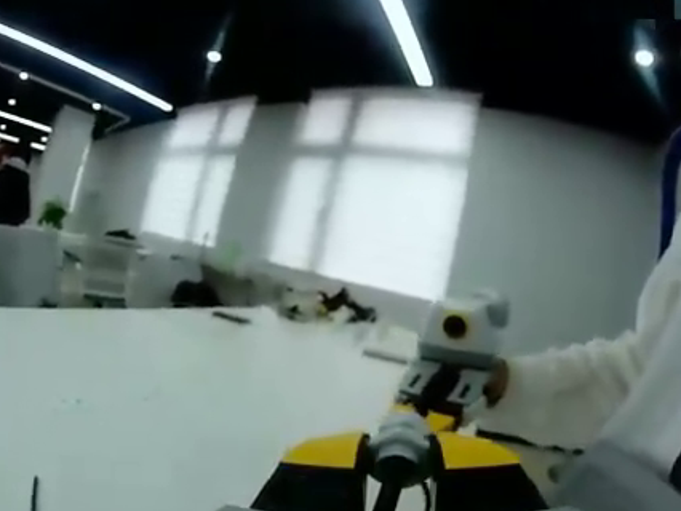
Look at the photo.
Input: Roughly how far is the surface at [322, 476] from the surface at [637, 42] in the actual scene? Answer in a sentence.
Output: I get 2.82 m.
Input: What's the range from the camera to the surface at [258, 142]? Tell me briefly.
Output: Roughly 3.18 m from the viewpoint.
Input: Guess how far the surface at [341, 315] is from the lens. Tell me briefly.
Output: 1.86 m or so.
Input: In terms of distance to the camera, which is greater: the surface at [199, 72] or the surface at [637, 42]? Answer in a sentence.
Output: The more distant is the surface at [199, 72].
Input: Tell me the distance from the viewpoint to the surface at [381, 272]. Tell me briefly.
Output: Depth: 2.58 m.
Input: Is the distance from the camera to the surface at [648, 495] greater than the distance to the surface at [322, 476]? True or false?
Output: True
